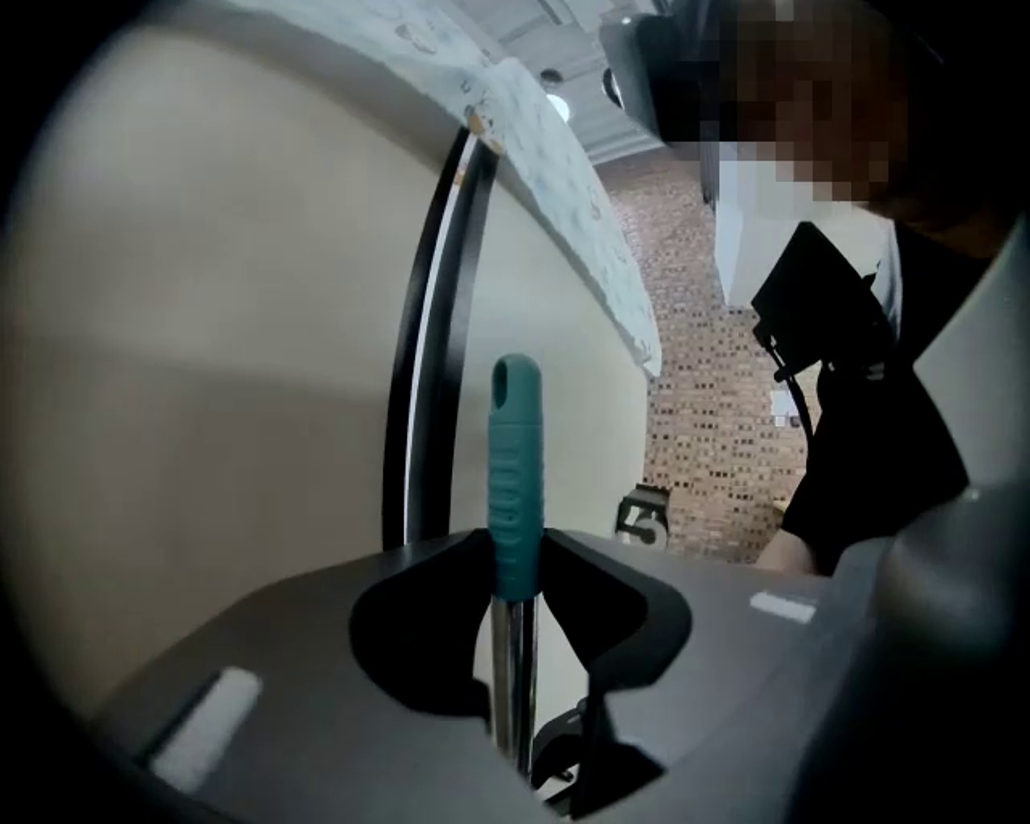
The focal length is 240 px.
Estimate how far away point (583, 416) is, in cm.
31.6
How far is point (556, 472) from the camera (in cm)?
25.6
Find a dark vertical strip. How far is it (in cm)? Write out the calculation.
Location: (435, 427)
Edge pixels: (425, 340), (465, 345)
Apparent size = sqrt((465 - 425)**2 + (345 - 340)**2) = 40 px
Actual size ~ 2.5 cm
Distance = focal length * actual size / apparent size = 240 * 2.5 / 40 = 15.0 cm
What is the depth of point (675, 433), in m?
1.978
